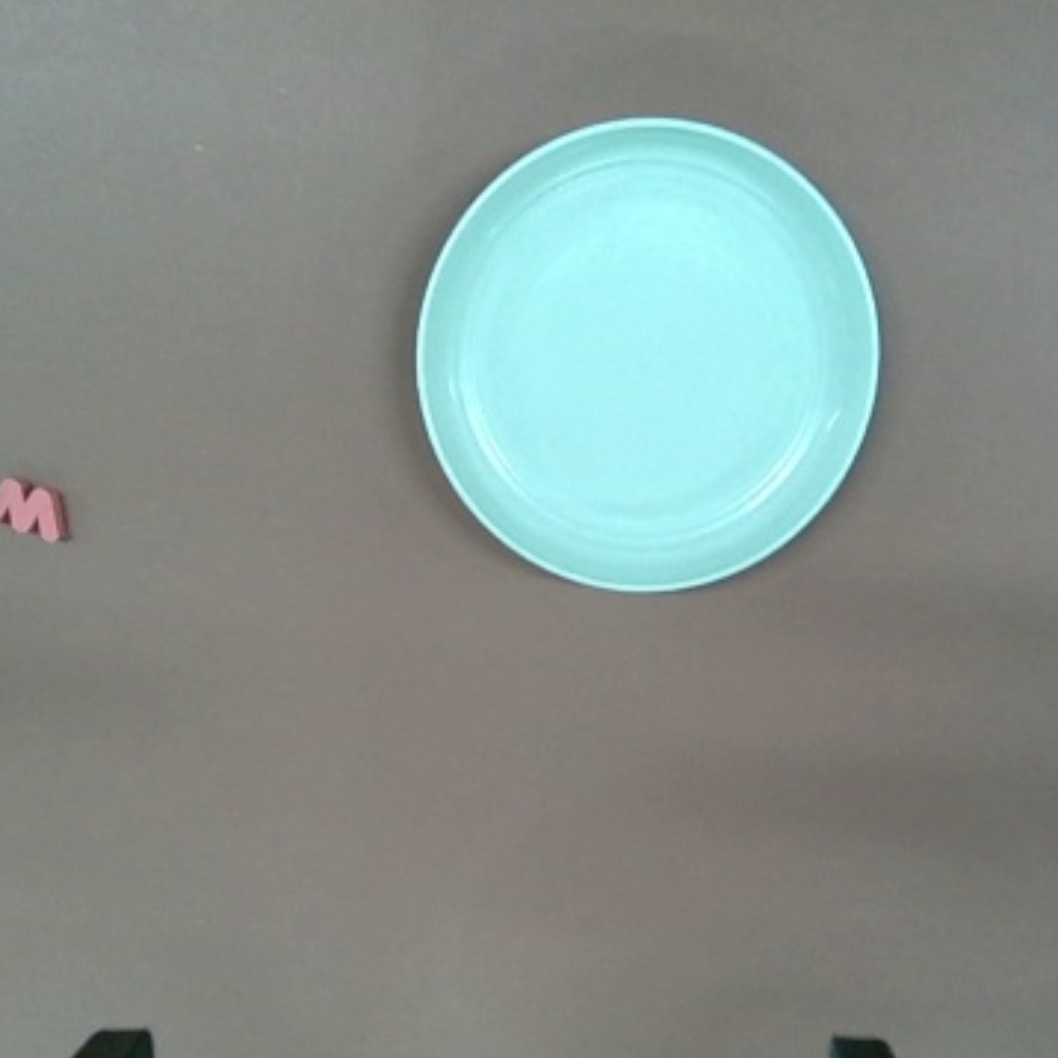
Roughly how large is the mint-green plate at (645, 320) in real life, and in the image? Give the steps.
Real size ≈ 19.8 cm
Edges: (648, 119), (648, 589)
Size in pixels = 589 − 119 = 470 px
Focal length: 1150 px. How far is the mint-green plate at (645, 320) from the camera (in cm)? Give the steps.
Distance from the camera = focal length × real size / size in pixels = 1150 × 19.8 / 470 = 48.4 cm
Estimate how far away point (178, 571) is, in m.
0.55
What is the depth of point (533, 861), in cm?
59.4
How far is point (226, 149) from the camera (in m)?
0.49
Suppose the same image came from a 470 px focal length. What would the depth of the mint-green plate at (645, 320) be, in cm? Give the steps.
Distance from the camera = focal length × real size / size in pixels = 470 × 19.8 / 470 = 19.8 cm
